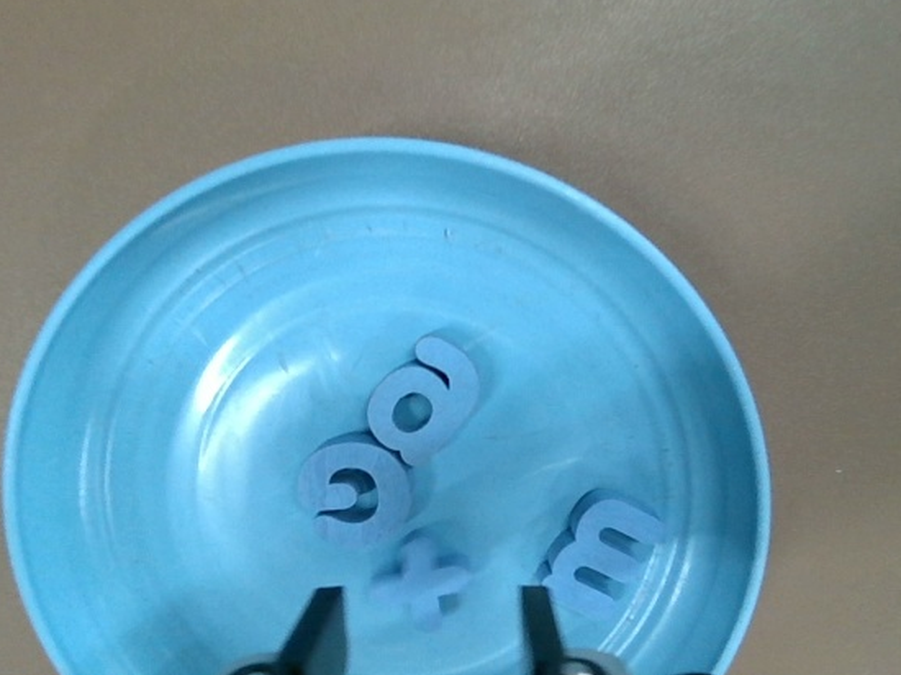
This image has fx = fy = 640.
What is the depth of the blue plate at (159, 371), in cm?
16.1
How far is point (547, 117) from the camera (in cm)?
16.8
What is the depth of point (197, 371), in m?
0.171
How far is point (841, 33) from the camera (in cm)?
16.3
